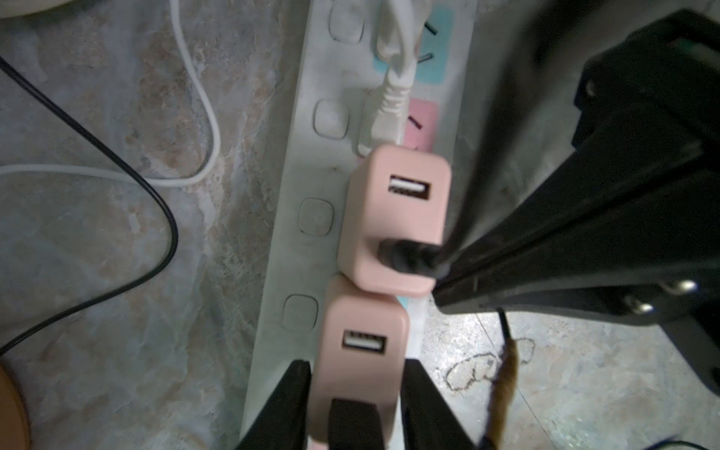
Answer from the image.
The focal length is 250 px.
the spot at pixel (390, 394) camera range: 7 centimetres.
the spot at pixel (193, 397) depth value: 14 centimetres.
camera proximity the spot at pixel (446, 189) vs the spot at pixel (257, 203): The spot at pixel (446, 189).
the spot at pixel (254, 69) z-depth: 14 centimetres.
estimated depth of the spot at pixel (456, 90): 12 centimetres.
